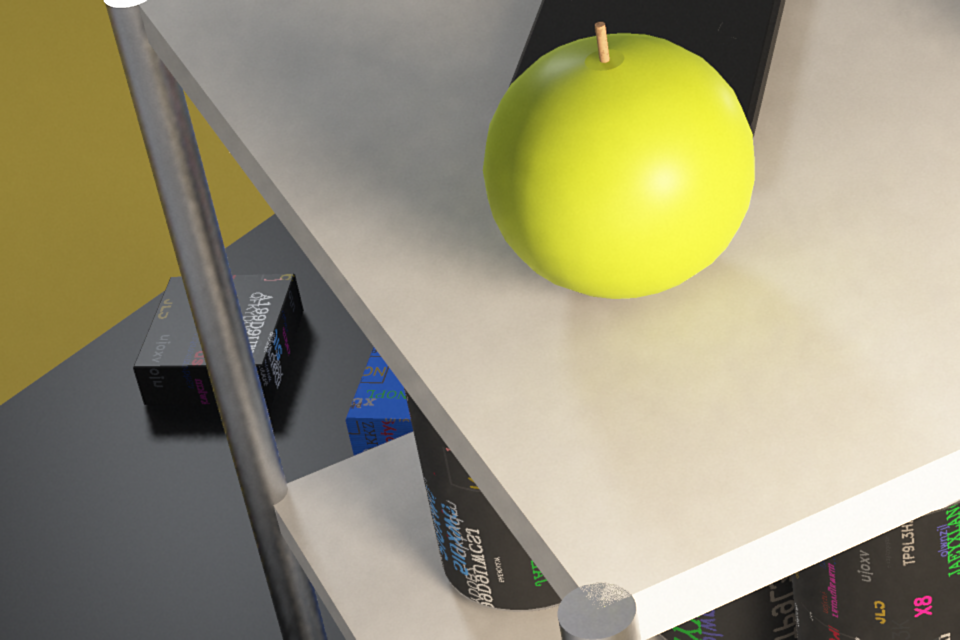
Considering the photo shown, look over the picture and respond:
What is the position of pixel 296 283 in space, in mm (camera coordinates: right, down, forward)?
(-109, -22, 1397)

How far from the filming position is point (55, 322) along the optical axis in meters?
2.649

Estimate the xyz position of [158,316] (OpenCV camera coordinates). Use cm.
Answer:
(-18.8, -0.2, 137.9)

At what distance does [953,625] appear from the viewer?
2.347ft

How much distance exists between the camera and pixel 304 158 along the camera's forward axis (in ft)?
2.251

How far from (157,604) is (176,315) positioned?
21.3cm

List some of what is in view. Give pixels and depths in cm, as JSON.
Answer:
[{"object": "box", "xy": [178, 349], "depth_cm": 135.1}]

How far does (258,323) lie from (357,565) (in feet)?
1.634

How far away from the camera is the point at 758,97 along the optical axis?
0.665 meters

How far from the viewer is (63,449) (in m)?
1.341

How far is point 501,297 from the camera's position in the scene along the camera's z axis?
0.619 metres

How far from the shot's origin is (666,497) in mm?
549

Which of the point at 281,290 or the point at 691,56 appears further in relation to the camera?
the point at 281,290

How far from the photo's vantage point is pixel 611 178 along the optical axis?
0.569 m

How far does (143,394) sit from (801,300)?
0.807m

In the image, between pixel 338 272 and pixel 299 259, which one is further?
pixel 299 259

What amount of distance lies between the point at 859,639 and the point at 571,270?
198 millimetres

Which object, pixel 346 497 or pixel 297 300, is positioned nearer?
pixel 346 497
